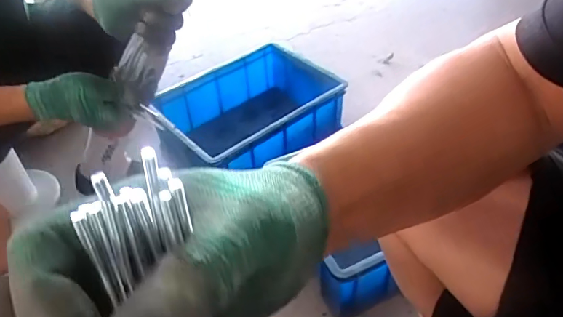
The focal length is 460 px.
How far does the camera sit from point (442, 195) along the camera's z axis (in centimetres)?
30.6

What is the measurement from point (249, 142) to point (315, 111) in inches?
6.84

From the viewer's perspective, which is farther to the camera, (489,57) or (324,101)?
(324,101)

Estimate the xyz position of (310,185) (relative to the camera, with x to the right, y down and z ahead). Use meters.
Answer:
(0.014, 0.013, 0.231)

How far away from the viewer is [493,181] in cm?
33.7

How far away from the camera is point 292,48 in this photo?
1549mm

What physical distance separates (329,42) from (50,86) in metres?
1.18

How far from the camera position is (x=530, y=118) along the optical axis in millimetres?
324

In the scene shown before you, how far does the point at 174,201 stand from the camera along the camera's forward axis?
0.531ft

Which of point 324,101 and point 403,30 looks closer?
point 324,101

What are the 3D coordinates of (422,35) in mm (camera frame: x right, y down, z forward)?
(565, -492, 1848)

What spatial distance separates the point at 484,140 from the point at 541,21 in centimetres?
8.7

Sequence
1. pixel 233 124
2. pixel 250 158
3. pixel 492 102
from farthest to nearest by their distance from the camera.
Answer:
pixel 233 124 → pixel 250 158 → pixel 492 102

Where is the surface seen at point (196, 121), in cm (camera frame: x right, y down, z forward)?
(-23.1, -10.2, 125.7)

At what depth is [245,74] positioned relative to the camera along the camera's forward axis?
126.0 centimetres

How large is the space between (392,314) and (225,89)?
728 millimetres

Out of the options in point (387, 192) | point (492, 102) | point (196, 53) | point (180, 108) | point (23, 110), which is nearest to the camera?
point (387, 192)

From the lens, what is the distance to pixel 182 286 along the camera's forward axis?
148mm

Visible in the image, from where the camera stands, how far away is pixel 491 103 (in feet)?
1.03

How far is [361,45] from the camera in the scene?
1.69 m

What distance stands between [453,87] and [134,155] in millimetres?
850

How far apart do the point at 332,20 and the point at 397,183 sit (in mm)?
1461

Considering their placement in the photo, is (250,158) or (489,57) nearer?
(489,57)
